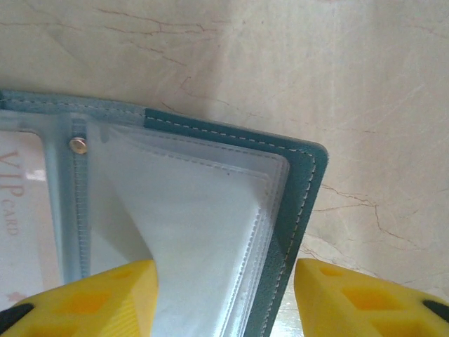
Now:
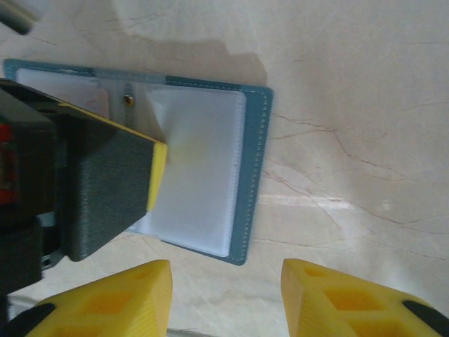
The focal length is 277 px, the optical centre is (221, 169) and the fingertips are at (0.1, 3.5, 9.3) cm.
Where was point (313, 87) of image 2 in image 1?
[373, 162]
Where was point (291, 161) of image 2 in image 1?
[325, 234]
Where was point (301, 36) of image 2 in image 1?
[380, 106]
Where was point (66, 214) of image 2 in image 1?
out of view
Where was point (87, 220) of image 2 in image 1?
out of view
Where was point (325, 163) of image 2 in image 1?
[357, 236]
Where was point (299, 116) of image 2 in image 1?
[349, 190]
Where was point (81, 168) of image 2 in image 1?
out of view
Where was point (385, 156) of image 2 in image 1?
[408, 229]
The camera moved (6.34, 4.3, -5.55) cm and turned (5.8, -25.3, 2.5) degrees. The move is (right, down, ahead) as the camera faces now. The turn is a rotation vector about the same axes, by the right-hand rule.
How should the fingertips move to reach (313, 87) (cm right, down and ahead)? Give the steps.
In image 1: (373, 162)
Lens distortion: small
With the camera's turn undone = (373, 162) rotated by (-5.8, 25.3, -2.5) degrees = (603, 181)
Parallax in x = 603 − 313 = 290 px
Pixels from centre = 603 − 221 = 382 px
Depth = (focal length × move right − pixels from centre × move ahead) ÷ parallax = (277 × 6.34 − 382 × (-5.55)) ÷ 290 = (1756.18 − (-2120.1)) ÷ 290 = 3876.28 ÷ 290 = 13.4 cm
Right of the camera = (x − centre x) × depth ÷ focal length = (313 − 221) × 13.4 ÷ 277 = 4.5 cm
Down from the camera = (y − centre y) × depth ÷ focal length = (87 − 169) × 13.4 ÷ 277 = -4.0 cm
Offset = (right, down, depth) − fingertips = (4.5, -4.0, 13.4) − (0.1, 3.5, 9.3) = (4.4, -7.5, 4.1) cm
Is that point where the fingertips would close? no
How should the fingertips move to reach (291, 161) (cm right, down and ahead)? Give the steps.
In image 1: (325, 234)
Lens distortion: small
With the camera's turn undone = (325, 234) rotated by (-5.8, 25.3, -2.5) degrees = (520, 284)
Parallax in x = 520 − 291 = 229 px
Pixels from centre = 520 − 221 = 299 px
Depth = (focal length × move right − pixels from centre × move ahead) ÷ parallax = (277 × 6.34 − 299 × (-5.55)) ÷ 229 = (1756.18 − (-1659.45)) ÷ 229 = 3415.63 ÷ 229 = 14.9 cm
Right of the camera = (x − centre x) × depth ÷ focal length = (291 − 221) × 14.9 ÷ 277 = 3.8 cm
Down from the camera = (y − centre y) × depth ÷ focal length = (161 − 169) × 14.9 ÷ 277 = -0.4 cm
Offset = (right, down, depth) − fingertips = (3.8, -0.4, 14.9) − (0.1, 3.5, 9.3) = (3.7, -3.9, 5.6) cm
Is that point where the fingertips would close? no
